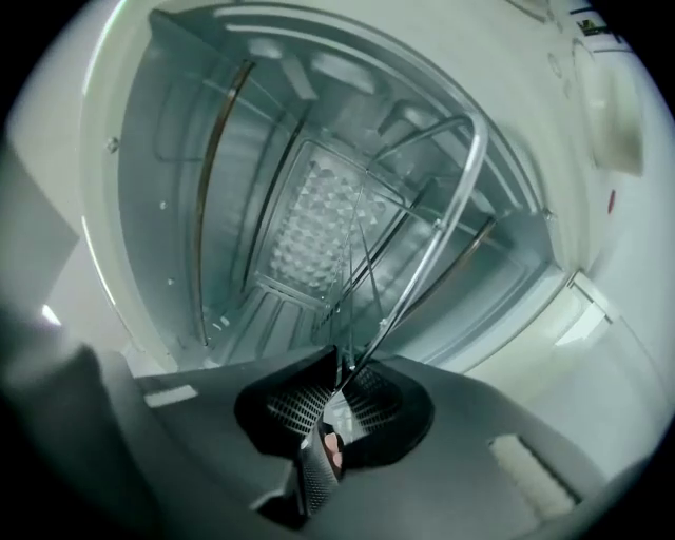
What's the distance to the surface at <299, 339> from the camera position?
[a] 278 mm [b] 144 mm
a
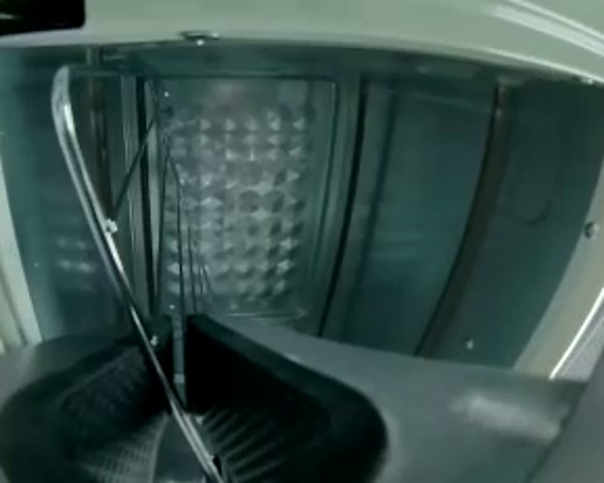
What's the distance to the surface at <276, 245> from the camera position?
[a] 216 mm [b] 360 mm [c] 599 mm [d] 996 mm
b
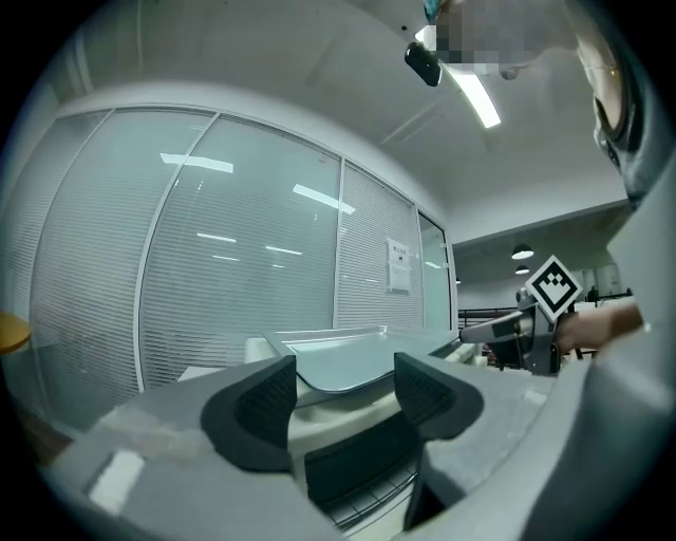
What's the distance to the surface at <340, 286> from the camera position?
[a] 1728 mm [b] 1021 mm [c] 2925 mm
b
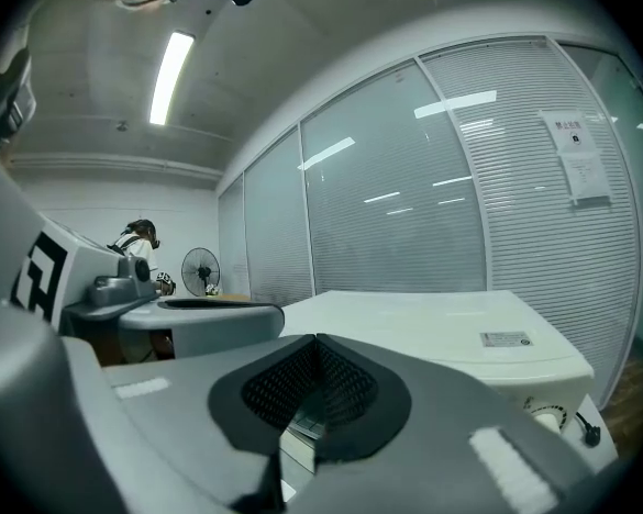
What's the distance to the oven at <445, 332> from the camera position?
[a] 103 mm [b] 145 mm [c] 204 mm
b
